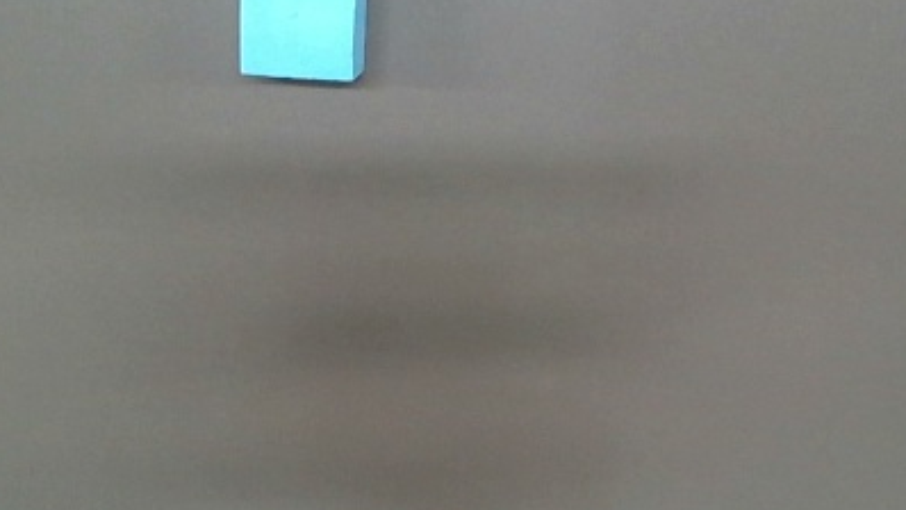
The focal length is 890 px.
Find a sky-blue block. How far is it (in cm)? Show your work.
Pixel: (301, 10)
Edge pixels: (239, 14), (364, 21)
Size in the image = sqrt((364 - 239)^2 + (21 - 14)^2) = 125 px
Actual size: about 6.5 cm
Distance = focal length * actual size / size in the image = 890 * 6.5 / 125 = 46.3 cm
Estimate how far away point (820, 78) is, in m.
0.541
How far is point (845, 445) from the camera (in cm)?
62.4
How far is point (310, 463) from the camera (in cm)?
61.1
